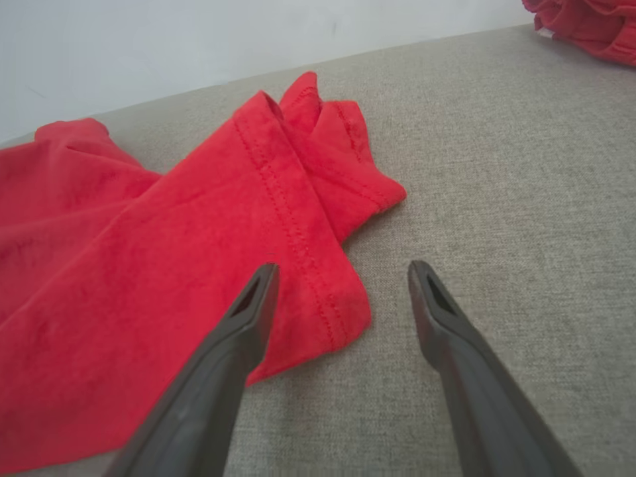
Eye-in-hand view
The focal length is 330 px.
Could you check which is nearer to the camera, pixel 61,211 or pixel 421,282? Pixel 421,282, it seems.
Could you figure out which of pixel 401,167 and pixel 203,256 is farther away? Probably pixel 401,167.
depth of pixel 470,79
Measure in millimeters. Approximately 209 millimetres.
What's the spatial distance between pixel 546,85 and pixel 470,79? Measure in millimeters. About 47 millimetres.
